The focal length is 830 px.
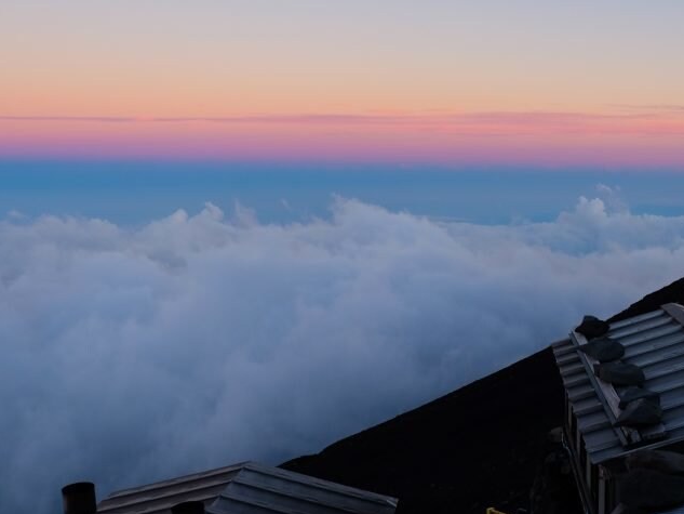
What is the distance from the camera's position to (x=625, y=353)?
17852 millimetres

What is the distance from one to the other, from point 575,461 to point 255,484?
7.89 meters

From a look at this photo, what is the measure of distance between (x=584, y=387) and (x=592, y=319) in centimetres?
419

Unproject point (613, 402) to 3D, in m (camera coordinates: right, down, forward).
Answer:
(4.98, 2.66, 14.82)

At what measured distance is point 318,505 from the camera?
14.8 m

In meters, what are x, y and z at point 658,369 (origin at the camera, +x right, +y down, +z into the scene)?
(6.38, 2.26, 16.22)

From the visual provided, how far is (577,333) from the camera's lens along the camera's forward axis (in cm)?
2062

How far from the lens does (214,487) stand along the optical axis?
1499 cm

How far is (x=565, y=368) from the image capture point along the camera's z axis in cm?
1889

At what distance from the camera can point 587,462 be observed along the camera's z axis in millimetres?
16713

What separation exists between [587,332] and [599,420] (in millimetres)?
6014

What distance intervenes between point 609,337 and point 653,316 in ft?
5.75

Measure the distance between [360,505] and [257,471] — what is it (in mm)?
2051

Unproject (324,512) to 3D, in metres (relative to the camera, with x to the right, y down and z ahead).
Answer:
(-0.30, 4.54, 14.66)

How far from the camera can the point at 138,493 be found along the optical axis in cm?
1634

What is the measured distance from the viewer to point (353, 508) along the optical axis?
49.5 ft

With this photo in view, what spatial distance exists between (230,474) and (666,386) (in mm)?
8333

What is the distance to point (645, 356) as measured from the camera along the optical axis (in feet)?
56.9
